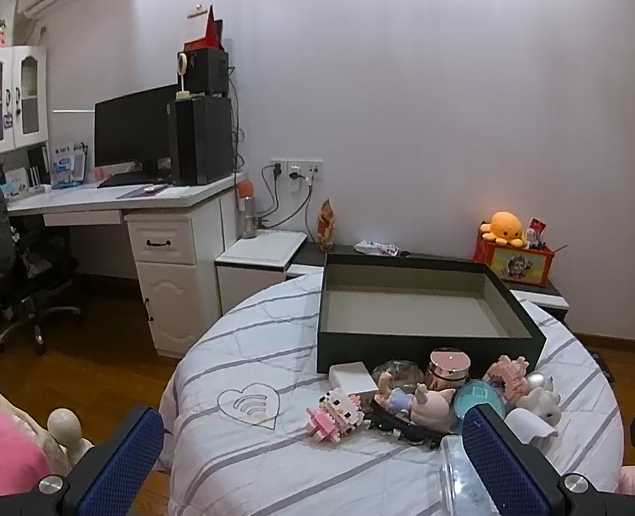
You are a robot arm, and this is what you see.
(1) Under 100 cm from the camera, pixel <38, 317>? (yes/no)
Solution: no
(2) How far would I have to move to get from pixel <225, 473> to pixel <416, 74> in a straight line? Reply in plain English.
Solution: ~157 cm
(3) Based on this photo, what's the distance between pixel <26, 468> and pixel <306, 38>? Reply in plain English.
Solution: Around 171 cm.
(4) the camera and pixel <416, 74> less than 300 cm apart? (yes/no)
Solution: yes
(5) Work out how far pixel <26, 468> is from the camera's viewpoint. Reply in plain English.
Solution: 34 cm from the camera.
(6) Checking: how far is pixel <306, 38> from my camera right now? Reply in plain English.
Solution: Depth: 140 cm.
